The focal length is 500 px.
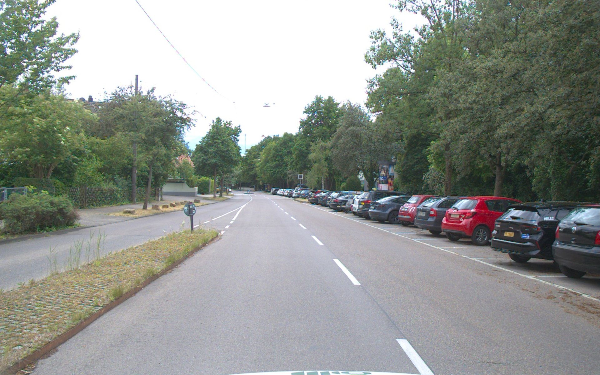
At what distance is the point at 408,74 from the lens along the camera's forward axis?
111ft

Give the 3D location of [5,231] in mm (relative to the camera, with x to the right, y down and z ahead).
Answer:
(-9175, 1361, 15474)

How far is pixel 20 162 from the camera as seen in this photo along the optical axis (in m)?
26.1

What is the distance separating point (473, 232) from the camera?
1595 centimetres

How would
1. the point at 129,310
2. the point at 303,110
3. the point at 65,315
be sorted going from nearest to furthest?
1. the point at 65,315
2. the point at 129,310
3. the point at 303,110

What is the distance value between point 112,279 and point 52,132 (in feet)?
63.1

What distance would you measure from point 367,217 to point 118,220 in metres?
13.8

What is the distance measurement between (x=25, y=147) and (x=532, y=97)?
2067 cm

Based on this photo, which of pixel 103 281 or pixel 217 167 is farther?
pixel 217 167

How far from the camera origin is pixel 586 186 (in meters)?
27.8

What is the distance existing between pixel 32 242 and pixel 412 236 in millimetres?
12394

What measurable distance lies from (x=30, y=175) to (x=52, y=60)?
475 inches

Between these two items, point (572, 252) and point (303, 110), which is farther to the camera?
point (303, 110)

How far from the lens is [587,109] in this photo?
11.7 metres

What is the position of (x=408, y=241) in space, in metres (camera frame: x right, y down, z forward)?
(3.38, 1.76, 16.38)

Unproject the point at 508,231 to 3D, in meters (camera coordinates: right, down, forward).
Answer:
(4.63, 1.03, 11.48)

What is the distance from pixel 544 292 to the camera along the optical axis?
8167 mm

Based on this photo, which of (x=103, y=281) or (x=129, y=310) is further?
(x=103, y=281)

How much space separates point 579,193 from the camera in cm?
2627

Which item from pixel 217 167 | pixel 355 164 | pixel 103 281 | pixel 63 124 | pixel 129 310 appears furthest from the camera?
pixel 217 167

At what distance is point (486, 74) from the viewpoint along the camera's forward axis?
19085mm

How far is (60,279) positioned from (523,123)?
47.4 feet

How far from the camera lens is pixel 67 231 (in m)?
16.9
